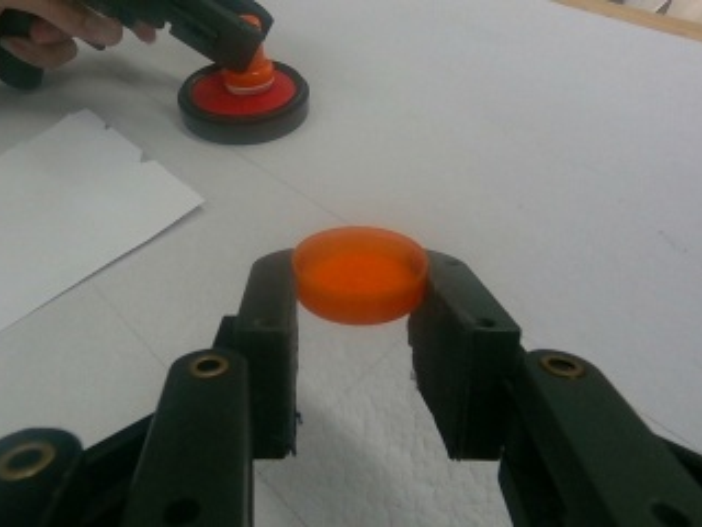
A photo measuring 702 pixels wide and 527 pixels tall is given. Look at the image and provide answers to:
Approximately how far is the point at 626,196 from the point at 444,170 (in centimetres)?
7.9

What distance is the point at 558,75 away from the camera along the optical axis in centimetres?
29.5

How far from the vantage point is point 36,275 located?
0.170 m

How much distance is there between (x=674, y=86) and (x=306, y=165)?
22.6 cm

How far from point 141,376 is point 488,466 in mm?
106

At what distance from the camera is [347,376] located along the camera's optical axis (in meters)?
0.151

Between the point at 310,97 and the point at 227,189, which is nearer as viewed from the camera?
the point at 227,189

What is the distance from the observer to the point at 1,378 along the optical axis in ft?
0.467

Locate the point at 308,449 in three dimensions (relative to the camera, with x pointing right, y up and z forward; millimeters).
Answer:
(-12, -53, 135)

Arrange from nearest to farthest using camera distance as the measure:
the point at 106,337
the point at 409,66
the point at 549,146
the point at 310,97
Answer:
the point at 106,337
the point at 549,146
the point at 310,97
the point at 409,66

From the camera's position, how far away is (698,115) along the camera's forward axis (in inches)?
10.64

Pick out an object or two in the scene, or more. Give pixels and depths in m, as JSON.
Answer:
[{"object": "orange knob-shaped stamp", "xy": [253, 69], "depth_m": 0.233}, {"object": "flat round orange cap", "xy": [360, 273], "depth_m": 0.086}]

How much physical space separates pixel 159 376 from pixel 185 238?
6.2 centimetres

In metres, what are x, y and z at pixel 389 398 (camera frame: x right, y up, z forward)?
(0.011, -0.041, 0.147)

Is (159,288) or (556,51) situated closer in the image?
(159,288)

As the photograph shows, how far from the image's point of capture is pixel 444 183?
0.721ft

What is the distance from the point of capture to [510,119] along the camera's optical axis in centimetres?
26.0

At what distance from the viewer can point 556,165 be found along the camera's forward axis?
233 mm
